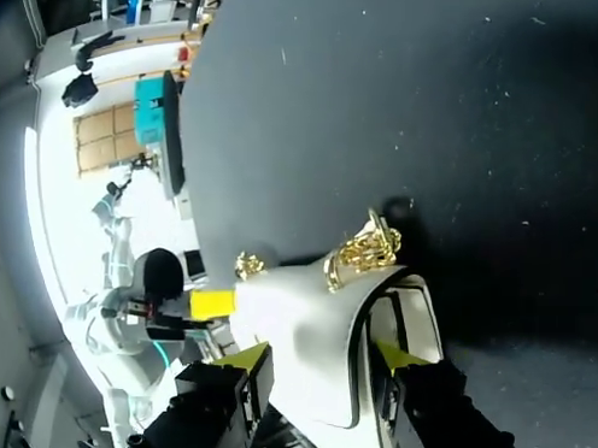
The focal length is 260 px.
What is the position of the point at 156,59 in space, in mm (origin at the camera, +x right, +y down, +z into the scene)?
(-1884, -2169, 2418)

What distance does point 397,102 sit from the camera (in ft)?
0.329

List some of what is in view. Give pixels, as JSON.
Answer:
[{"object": "gold chain fitting", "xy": [364, 247]}]

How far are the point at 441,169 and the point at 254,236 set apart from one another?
0.218 metres

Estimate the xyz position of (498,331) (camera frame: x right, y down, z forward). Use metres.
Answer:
(0.082, 0.043, 0.075)

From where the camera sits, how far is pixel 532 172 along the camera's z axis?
58mm

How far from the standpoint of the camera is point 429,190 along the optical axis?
0.097 m

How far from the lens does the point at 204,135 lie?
1.298 feet

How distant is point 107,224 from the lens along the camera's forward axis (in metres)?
1.026

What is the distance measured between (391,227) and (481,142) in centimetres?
6.1

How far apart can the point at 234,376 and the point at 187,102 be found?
0.603 meters

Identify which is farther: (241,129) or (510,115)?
(241,129)

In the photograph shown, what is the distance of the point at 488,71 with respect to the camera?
0.061 metres

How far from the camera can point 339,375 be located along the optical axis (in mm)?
87

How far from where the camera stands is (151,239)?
2537 millimetres

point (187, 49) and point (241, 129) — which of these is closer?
point (241, 129)

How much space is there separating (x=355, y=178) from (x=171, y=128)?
51.56 inches

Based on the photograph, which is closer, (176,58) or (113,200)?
(113,200)
